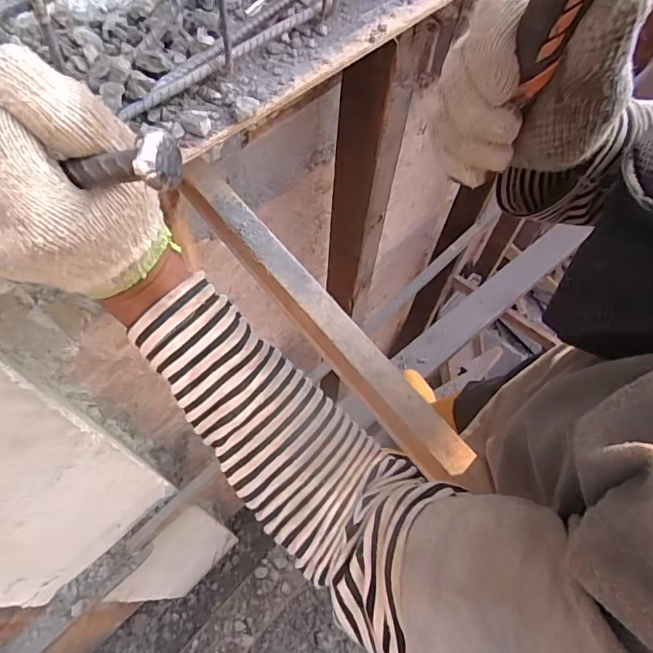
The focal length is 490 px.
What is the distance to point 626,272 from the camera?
254 millimetres

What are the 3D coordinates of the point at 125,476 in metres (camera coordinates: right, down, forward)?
(-0.463, 0.346, 1.132)

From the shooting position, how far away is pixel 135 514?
130.1 cm

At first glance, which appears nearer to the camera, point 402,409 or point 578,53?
point 578,53

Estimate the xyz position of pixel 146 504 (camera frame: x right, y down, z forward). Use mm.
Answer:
(-483, 478, 1319)

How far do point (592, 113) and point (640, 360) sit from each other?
0.422 ft

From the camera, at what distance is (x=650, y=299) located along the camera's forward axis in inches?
9.37

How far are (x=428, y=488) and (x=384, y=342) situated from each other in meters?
2.142

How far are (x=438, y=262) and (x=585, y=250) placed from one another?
1.409m

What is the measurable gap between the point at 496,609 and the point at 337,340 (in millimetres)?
359

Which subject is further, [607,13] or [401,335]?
[401,335]

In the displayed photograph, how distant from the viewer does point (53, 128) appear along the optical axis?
0.636 feet

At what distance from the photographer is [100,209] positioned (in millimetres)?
219

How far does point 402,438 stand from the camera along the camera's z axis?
51.0 centimetres

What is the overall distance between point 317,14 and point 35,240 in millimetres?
500

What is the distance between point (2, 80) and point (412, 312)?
7.568 ft

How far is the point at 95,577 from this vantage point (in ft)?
4.263

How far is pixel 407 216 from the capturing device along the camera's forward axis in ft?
5.856

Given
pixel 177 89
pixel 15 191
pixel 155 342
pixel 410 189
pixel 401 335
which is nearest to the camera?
pixel 15 191

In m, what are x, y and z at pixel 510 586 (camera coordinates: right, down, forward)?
(0.079, 0.111, 0.210)

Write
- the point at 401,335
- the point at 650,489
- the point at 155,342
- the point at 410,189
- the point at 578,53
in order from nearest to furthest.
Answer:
the point at 650,489
the point at 578,53
the point at 155,342
the point at 410,189
the point at 401,335

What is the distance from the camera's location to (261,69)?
0.551 m

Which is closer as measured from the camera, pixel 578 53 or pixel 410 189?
pixel 578 53
